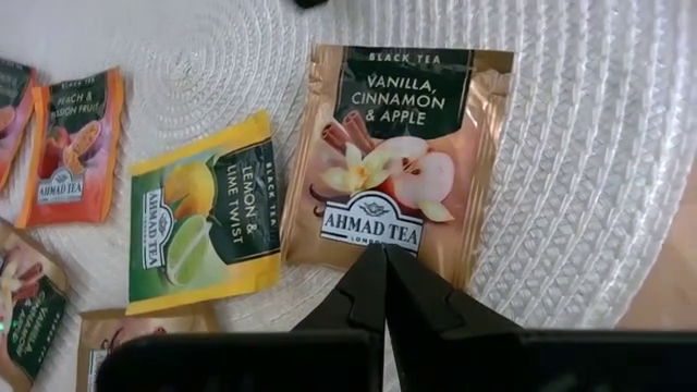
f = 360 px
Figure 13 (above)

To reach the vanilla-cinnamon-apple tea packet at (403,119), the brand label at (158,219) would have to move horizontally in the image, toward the right.
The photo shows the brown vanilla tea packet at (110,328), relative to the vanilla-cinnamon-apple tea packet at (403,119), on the left.
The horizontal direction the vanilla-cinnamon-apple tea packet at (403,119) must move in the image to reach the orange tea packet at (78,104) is left.
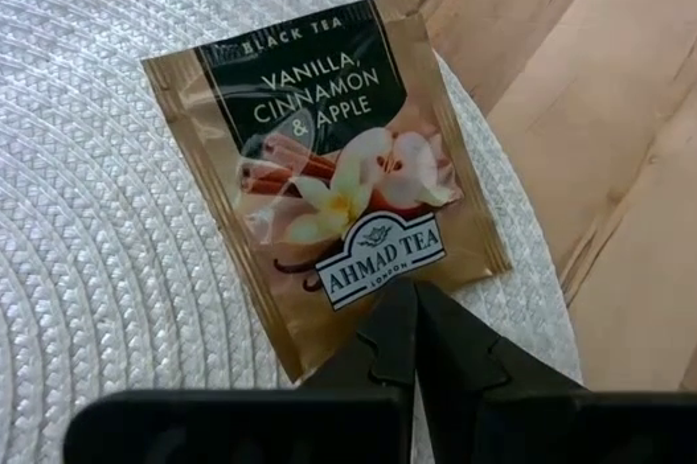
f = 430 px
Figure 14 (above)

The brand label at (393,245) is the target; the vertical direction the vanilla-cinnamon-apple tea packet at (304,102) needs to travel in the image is down.
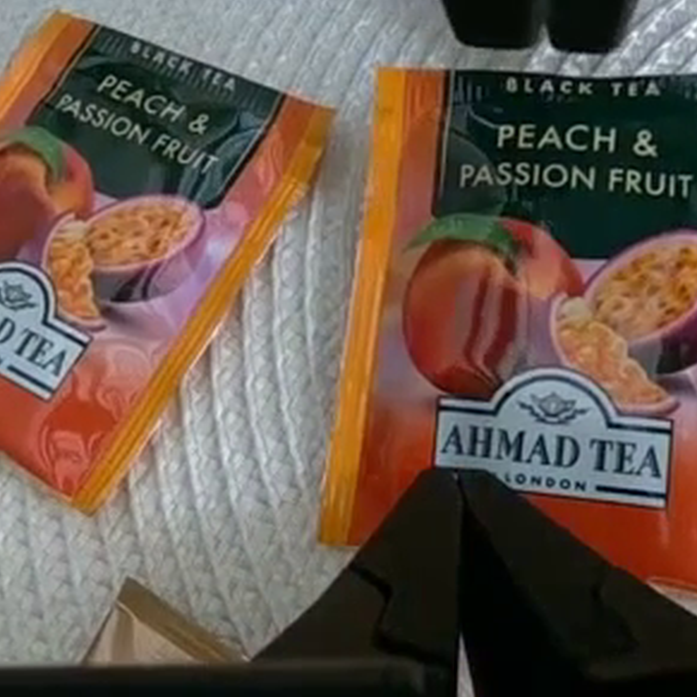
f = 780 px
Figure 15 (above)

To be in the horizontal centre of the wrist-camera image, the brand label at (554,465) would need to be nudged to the left.
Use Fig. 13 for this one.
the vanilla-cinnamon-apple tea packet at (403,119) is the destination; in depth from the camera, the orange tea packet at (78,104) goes closer
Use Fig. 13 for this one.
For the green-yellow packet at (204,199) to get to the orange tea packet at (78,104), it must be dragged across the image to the left.
